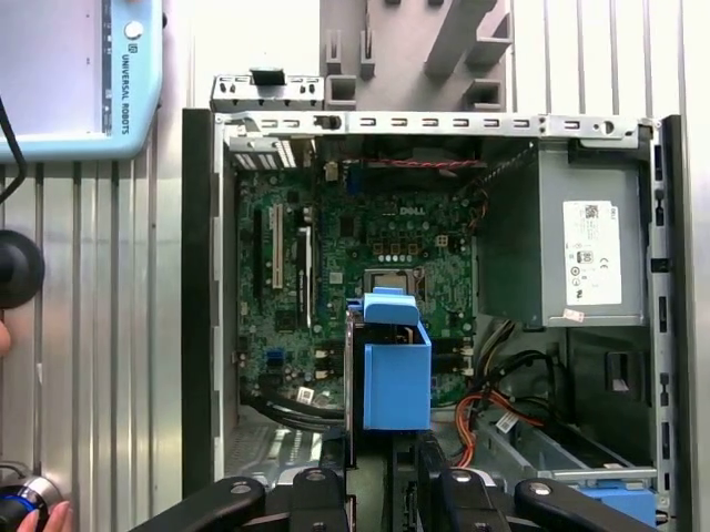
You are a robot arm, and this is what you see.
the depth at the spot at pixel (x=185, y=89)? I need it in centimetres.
I'd estimate 47.3 centimetres.
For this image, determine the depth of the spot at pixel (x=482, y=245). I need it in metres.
About 0.463 metres from the camera.
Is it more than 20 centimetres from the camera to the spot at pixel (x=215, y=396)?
yes
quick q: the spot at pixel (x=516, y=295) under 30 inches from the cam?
yes
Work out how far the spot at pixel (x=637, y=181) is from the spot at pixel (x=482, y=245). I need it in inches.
Around 6.3 inches, point to point.
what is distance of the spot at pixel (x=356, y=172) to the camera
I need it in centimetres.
Somewhere near 43.3 centimetres.
